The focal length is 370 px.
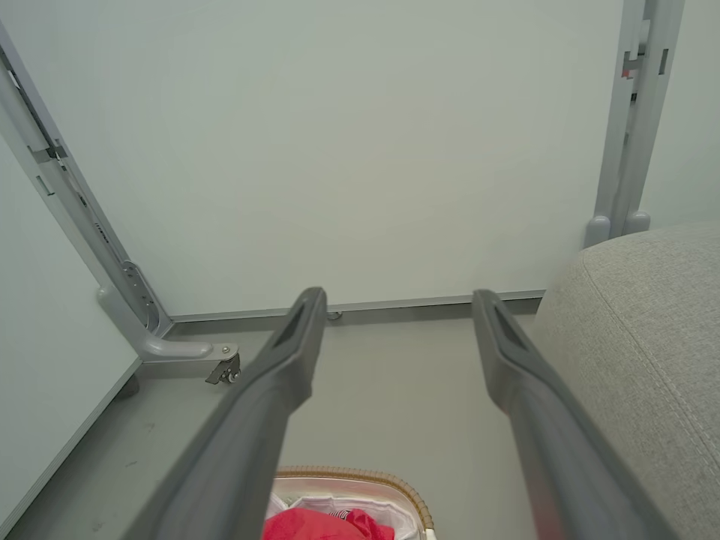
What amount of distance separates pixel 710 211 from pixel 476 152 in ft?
1.435

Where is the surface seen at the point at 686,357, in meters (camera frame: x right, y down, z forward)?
(0.239, 0.064, 0.247)

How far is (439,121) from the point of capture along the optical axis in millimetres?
593

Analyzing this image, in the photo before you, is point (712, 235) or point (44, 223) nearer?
point (712, 235)

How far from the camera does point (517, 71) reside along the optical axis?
0.539 metres

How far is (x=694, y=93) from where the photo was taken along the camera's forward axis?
0.510m

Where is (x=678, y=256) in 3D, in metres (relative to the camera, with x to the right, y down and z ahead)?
(0.304, -0.013, 0.324)

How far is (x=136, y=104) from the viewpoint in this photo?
644mm

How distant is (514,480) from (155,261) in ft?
2.647

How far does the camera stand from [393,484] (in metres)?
0.404

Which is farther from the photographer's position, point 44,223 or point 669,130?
point 44,223

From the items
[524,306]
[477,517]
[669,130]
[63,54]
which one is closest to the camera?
[477,517]

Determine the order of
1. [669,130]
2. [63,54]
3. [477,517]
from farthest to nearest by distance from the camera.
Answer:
[63,54] > [669,130] > [477,517]

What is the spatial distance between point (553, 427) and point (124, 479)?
0.810 metres

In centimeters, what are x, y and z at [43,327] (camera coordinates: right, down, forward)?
(-51.2, 9.3, 61.0)

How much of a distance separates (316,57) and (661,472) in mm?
637

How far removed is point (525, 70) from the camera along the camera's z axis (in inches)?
21.06

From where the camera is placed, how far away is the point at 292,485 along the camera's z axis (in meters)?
0.445

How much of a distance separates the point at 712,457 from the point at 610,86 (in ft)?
1.779

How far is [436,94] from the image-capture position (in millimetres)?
572

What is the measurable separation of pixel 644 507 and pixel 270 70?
66.8 cm

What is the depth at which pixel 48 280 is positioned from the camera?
62.4cm

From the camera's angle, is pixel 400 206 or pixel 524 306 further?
pixel 524 306
